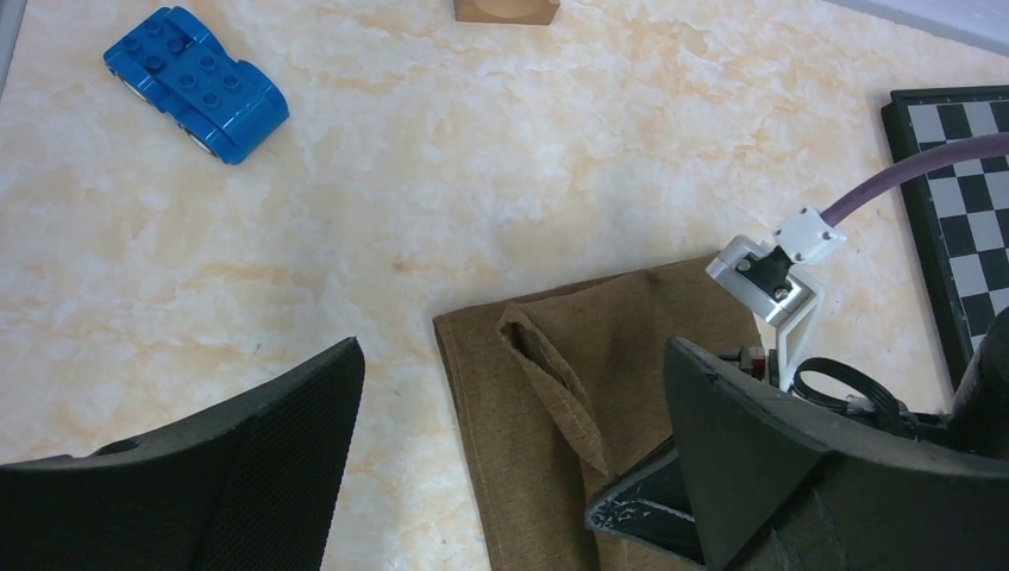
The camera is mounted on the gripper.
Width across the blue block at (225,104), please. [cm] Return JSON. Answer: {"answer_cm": 5.0}
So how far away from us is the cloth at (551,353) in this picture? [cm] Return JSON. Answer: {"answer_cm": 32.1}
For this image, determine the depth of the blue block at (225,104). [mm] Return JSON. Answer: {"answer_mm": 299}
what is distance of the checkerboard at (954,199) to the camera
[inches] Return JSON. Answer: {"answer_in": 18.3}
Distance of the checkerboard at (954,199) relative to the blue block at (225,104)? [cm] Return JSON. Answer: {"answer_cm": 59.6}
